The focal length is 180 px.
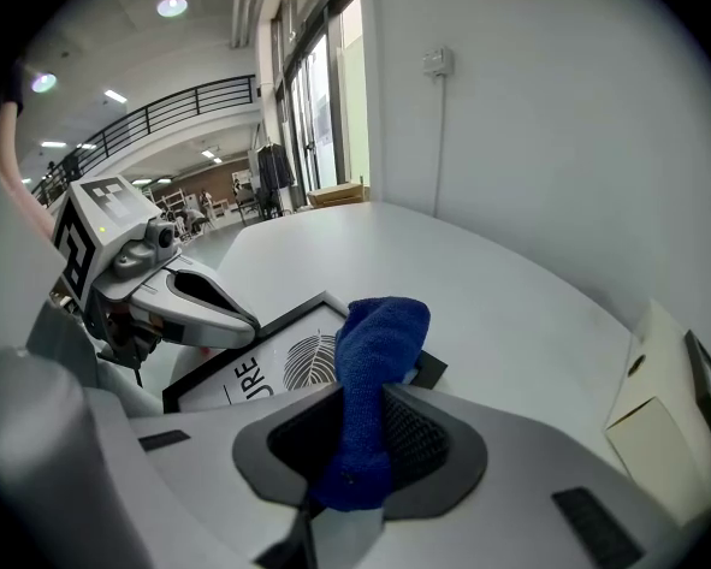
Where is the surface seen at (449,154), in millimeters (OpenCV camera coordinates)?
(276, -394, 443)

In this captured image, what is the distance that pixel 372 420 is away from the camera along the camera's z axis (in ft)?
0.28

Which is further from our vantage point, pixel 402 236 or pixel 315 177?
pixel 315 177

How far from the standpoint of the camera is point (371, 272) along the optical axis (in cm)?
26.4

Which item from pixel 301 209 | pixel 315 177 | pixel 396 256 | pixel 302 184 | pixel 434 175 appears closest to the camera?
pixel 396 256

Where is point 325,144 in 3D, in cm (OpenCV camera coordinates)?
(-32.7, -148.1, 166.0)

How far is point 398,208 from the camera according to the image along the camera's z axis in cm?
64.3

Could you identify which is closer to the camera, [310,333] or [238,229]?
[310,333]

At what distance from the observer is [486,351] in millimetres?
138

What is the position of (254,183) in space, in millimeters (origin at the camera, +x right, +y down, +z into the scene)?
(-2187, -2194, 3398)

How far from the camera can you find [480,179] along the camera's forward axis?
39.0 cm

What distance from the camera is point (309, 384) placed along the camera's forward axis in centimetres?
12.3

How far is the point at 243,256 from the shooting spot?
1.216ft

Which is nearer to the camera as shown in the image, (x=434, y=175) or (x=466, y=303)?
(x=466, y=303)

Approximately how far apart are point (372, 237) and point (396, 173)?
18.13 inches

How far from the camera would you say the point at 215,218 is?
3.85m

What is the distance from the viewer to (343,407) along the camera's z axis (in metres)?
0.09

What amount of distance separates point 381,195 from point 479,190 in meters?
0.45

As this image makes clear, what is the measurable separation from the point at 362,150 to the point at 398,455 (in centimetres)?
166.1

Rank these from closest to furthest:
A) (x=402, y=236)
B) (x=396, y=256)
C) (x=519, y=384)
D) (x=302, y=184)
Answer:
(x=519, y=384), (x=396, y=256), (x=402, y=236), (x=302, y=184)

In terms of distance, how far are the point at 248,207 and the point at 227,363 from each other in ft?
15.43

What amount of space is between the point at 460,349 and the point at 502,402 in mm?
58

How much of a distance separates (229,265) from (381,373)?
0.39 meters
